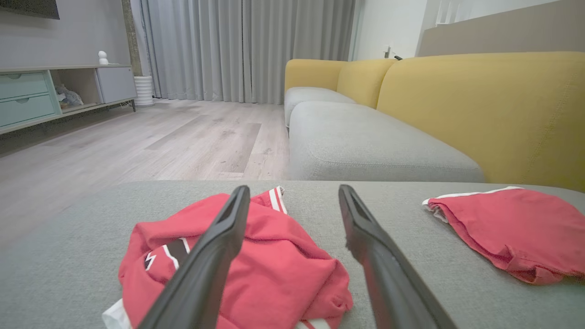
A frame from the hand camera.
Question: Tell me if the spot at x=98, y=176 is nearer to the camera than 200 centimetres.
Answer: yes

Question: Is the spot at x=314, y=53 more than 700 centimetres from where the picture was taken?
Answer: no

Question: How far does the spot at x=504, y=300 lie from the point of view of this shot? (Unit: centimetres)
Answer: 19.4 centimetres

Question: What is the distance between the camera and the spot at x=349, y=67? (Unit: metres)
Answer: 2.190 metres

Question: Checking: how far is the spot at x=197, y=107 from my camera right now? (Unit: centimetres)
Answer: 295.1 centimetres

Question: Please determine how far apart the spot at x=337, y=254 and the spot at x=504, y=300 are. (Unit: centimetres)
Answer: 15.5 centimetres

